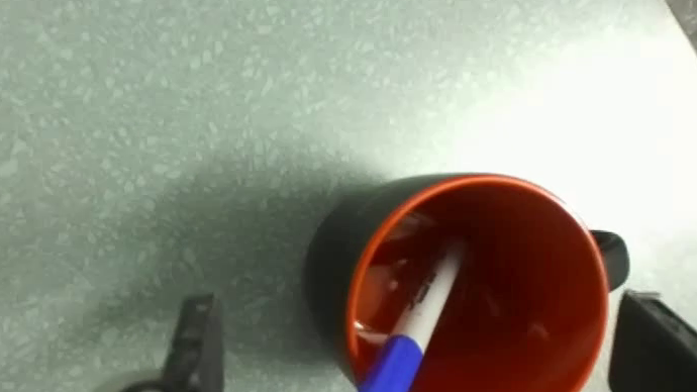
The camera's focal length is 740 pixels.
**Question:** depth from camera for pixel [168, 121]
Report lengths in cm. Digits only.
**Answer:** 28.5

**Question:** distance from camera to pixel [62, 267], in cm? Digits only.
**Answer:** 27.5

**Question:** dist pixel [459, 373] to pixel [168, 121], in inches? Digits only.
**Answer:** 5.8

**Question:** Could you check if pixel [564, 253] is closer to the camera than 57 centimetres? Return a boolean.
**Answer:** True

